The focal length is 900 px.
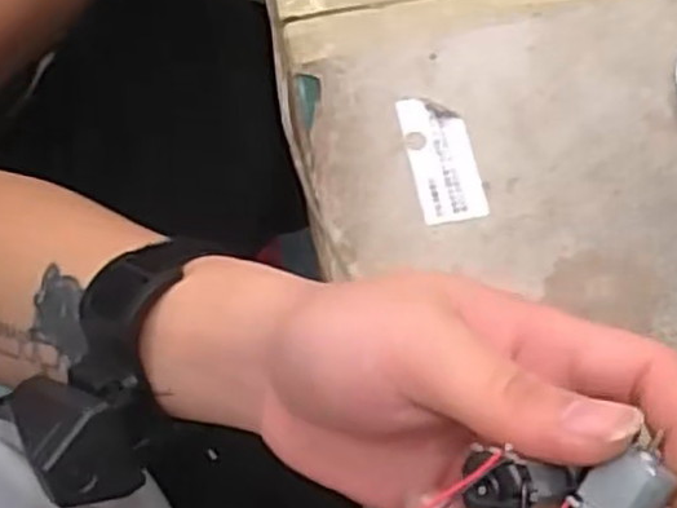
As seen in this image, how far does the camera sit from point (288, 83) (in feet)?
1.500

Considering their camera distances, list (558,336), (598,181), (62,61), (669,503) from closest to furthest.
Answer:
(669,503) → (558,336) → (598,181) → (62,61)

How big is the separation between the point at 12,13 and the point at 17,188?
0.394ft

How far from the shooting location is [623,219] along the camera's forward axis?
41.0 centimetres

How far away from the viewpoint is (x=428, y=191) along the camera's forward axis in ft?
1.386

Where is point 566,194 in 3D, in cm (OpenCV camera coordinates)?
(10.7, -2.8, 41.8)

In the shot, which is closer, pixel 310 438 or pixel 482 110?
pixel 310 438

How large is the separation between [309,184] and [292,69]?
67 millimetres

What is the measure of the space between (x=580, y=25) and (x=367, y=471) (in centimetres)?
28.4

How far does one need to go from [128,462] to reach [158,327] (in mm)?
47

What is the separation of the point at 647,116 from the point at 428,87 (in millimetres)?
106

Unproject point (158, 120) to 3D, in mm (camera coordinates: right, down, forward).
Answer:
(-141, -105, 717)

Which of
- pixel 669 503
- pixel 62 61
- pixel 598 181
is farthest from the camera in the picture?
pixel 62 61

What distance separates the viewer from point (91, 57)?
2.297ft

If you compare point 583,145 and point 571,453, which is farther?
point 583,145

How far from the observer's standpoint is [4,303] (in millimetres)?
367

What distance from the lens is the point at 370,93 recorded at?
44.2cm

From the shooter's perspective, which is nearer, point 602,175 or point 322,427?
point 322,427

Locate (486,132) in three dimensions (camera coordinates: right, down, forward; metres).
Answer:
(0.072, -0.059, 0.435)

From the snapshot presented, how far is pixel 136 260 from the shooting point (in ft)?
1.083

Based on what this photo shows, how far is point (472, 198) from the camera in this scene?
1.372 ft

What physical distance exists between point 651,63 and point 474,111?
0.296 feet

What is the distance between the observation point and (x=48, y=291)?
34.9cm
